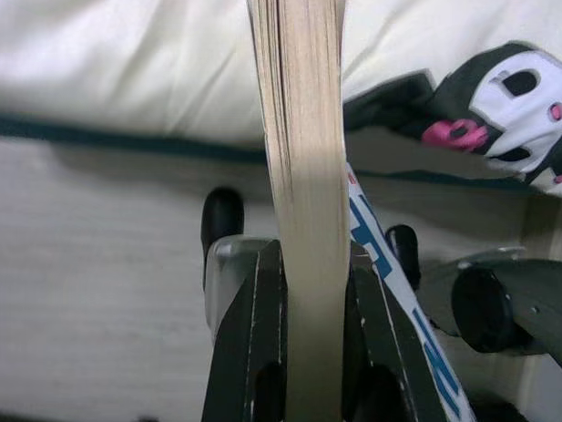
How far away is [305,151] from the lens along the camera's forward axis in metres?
0.076

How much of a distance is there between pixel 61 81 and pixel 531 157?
338 mm

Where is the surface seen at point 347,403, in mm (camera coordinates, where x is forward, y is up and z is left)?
(72, -38, -13)

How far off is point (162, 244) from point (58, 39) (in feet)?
1.715

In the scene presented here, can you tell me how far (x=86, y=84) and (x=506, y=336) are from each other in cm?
40.8

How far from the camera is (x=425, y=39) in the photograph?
224 millimetres

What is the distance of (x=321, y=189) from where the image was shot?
0.075 m

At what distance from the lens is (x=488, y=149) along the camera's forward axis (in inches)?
11.24

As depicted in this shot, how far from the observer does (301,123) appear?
0.249 ft

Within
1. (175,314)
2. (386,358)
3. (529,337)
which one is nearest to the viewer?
(386,358)

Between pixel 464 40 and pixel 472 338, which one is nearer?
pixel 464 40

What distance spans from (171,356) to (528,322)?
61.0 cm

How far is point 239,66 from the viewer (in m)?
0.243

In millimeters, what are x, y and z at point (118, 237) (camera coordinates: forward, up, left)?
(682, -49, 299)

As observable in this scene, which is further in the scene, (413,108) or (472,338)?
(472,338)

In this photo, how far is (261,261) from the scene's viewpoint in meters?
0.085

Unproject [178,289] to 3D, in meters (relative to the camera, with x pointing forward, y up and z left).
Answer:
(0.709, -0.150, 0.197)

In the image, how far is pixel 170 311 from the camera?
2.325ft

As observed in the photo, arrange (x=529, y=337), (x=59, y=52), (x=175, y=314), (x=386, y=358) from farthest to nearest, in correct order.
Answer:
(x=175, y=314) → (x=529, y=337) → (x=59, y=52) → (x=386, y=358)

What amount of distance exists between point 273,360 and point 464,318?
15.82 inches

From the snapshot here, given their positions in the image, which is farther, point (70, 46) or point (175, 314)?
point (175, 314)

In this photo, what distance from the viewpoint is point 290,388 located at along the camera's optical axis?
0.251 feet

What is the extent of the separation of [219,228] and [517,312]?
17.49 inches
